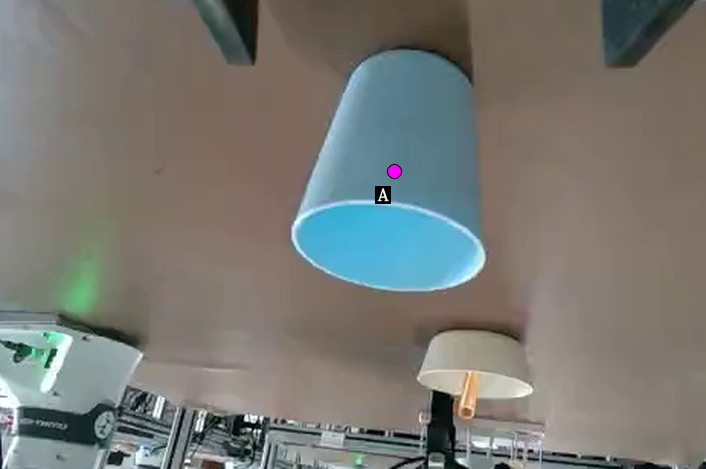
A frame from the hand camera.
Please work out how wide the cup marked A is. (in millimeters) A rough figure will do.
65
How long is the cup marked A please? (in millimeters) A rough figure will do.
102
